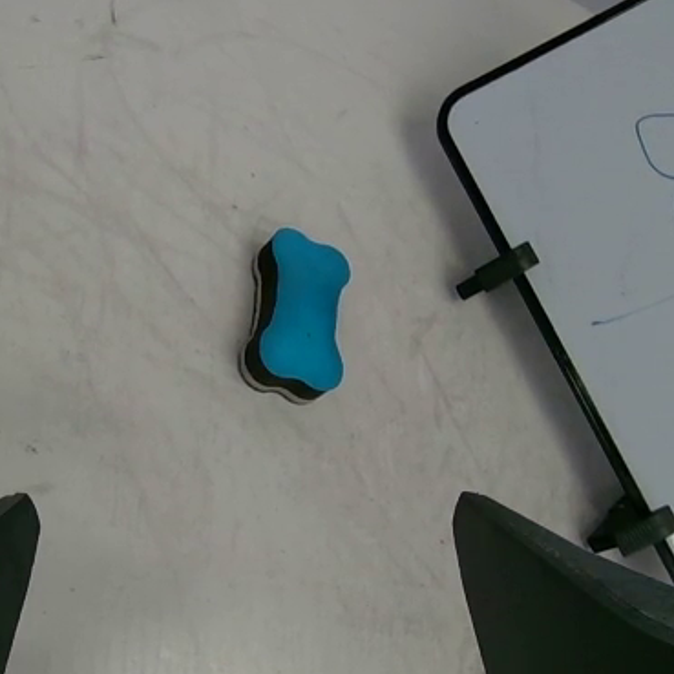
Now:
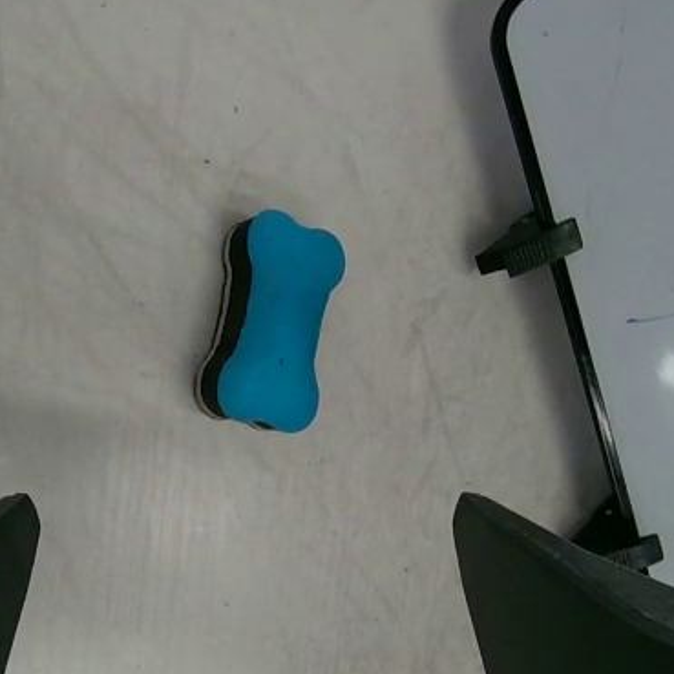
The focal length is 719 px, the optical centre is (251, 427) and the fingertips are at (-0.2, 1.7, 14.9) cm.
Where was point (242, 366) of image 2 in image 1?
[277, 334]
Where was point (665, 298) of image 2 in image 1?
[618, 302]
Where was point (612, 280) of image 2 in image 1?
[571, 292]
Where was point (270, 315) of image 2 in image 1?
[295, 299]
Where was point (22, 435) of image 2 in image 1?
[103, 387]
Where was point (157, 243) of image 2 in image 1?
[202, 259]
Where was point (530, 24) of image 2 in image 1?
[464, 117]
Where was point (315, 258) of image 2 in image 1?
[326, 263]
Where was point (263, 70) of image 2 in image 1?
[271, 152]
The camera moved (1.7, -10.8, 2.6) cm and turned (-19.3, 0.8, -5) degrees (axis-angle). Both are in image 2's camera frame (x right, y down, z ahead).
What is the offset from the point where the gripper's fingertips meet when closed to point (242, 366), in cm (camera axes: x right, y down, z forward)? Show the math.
Match in image 1: (277, 334)
Lens distortion: small
Without the rotation = (277, 334) rotated by (19.3, -0.8, 5) degrees = (289, 69)
Parallax in y = 69 − 366 = -297 px
Pixels from centre = 69 − 427 = -358 px
Depth = (focal length × move down − pixels from centre × move ahead) ÷ parallax = (719 × (-10.8) − (-358) × 2.6) ÷ (-297) = (-7765.2 − (-930.8)) ÷ (-297) = -6834.4 ÷ (-297) = 23.0 cm
Right of the camera = (x − centre x) × depth ÷ focal length = (242 − 251) × 23.0 ÷ 719 = -0.3 cm
Down from the camera = (y − centre y) × depth ÷ focal length = (366 − 427) × 23.0 ÷ 719 = -2.0 cm
Offset = (right, down, depth) − fingertips = (-0.3, -2.0, 23.0) − (-0.2, 1.7, 14.9) = (-0.1, -3.7, 8.1) cm
If I closed now, would that point be between the fingertips? no
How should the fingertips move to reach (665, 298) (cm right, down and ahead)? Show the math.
Match in image 1: (618, 302)
Lens distortion: small
Without the rotation = (618, 302) rotated by (19.3, -0.8, 5) degrees = (670, 67)
Parallax in y = 67 − 298 = -231 px
Pixels from centre = 67 − 427 = -360 px
Depth = (focal length × move down − pixels from centre × move ahead) ÷ parallax = (719 × (-10.8) − (-360) × 2.6) ÷ (-231) = (-7765.2 − (-936)) ÷ (-231) = -6829.2 ÷ (-231) = 29.6 cm
Right of the camera ≈ 17.3 cm
Down from the camera ≈ -5.4 cm
Offset = (right, down, depth) − fingertips = (17.3, -5.4, 29.6) − (-0.2, 1.7, 14.9) = (17.5, -7.1, 14.7) cm
If I closed now, would that point be between the fingertips? no
